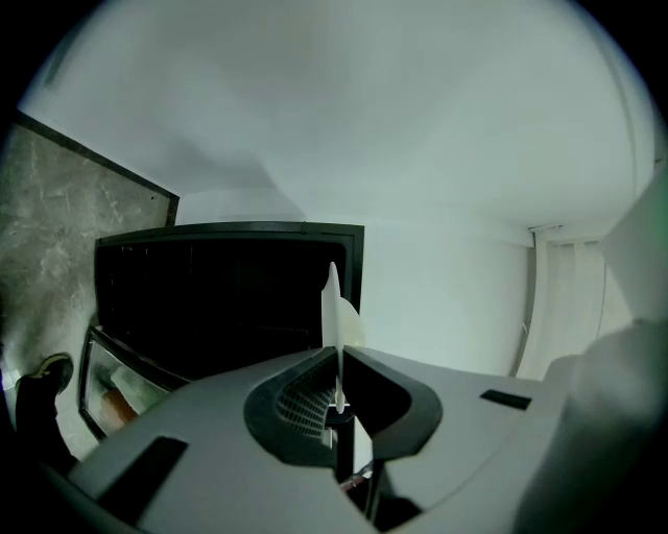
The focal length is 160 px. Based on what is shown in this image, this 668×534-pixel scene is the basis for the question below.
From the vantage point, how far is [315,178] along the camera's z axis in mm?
611

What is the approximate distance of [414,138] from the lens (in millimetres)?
347

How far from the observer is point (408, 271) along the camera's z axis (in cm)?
73.8

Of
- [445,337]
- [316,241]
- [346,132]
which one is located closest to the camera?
[316,241]

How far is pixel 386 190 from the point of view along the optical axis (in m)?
0.65

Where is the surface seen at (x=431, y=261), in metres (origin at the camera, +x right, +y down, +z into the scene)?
(0.498, -0.037, 0.745)

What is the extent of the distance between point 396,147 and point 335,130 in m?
0.19

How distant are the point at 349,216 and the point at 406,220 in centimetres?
28.7

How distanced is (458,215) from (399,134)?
2.150 ft

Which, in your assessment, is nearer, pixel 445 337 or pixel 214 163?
pixel 214 163

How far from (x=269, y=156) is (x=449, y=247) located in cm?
94.6

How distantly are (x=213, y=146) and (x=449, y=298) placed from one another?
1.26 m

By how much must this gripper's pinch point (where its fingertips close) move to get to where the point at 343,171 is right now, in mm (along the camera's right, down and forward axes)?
(24, -430, 445)

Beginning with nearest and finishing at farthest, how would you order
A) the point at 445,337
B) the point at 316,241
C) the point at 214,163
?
the point at 316,241, the point at 214,163, the point at 445,337

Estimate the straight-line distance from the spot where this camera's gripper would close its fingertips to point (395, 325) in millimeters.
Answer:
740

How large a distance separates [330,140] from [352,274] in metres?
0.42

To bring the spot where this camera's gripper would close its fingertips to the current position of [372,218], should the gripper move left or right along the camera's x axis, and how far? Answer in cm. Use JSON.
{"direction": "right", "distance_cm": 16.3}

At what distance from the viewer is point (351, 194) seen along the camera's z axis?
69.2 centimetres

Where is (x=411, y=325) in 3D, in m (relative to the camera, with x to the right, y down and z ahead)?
(0.399, 0.303, 0.752)

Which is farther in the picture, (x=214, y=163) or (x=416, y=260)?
(x=416, y=260)

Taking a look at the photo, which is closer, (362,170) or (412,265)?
(362,170)

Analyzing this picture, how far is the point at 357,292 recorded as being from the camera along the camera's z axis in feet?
0.91

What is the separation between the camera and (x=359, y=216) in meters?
0.70

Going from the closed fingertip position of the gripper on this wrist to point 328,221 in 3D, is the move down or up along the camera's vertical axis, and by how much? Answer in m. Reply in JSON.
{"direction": "up", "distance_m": 0.266}

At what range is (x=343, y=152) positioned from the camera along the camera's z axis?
45.1cm

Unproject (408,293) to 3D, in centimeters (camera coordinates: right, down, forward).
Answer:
(36.6, 12.7, 74.3)

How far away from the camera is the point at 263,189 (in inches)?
26.24
